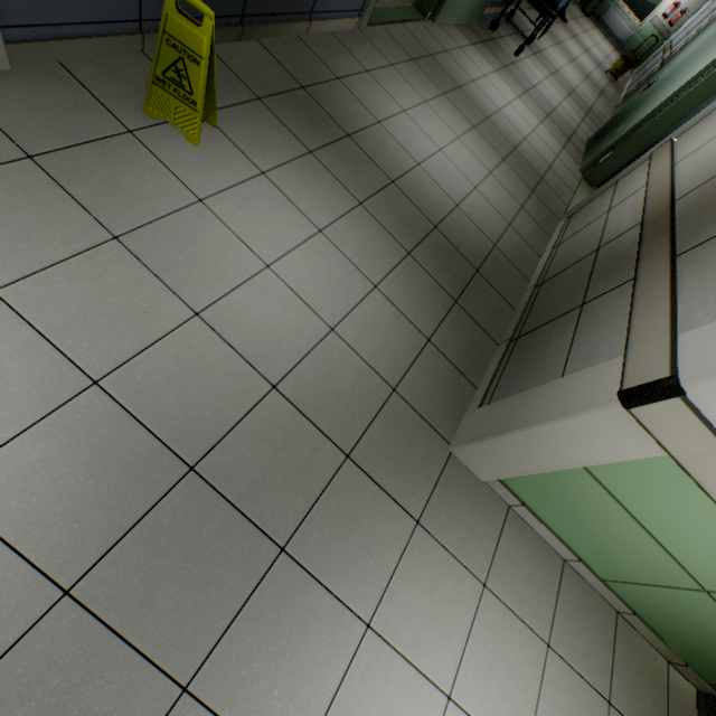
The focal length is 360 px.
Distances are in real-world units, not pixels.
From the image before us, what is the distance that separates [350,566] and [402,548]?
0.29m

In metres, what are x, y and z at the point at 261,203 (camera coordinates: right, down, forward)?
(-0.58, -0.93, 2.16)

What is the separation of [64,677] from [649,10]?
1931cm

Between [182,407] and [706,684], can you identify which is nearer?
[182,407]

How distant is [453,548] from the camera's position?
187 centimetres

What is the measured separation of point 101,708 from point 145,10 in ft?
10.5

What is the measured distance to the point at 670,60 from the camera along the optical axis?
7.26m

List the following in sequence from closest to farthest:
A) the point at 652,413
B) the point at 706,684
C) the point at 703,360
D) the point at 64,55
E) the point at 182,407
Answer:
the point at 703,360 < the point at 652,413 < the point at 182,407 < the point at 64,55 < the point at 706,684

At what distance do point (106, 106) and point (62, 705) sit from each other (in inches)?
100

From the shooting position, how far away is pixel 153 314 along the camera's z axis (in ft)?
5.27

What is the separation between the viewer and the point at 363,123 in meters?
3.03

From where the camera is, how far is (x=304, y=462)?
1.67m

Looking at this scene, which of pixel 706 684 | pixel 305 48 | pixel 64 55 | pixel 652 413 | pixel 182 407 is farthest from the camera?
pixel 305 48

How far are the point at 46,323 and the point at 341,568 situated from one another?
1569mm

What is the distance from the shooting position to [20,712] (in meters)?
1.01

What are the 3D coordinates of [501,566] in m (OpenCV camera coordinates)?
(0.79, 1.15, 1.97)

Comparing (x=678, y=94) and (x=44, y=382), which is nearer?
(x=44, y=382)

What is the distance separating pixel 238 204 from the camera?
2072 millimetres

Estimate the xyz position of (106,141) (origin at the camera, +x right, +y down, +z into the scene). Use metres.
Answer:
(-1.28, -1.10, 1.83)

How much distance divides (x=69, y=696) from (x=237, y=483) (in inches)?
29.1

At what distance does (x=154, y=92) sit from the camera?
1916 millimetres

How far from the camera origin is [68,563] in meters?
1.17

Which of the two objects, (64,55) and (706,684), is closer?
(64,55)
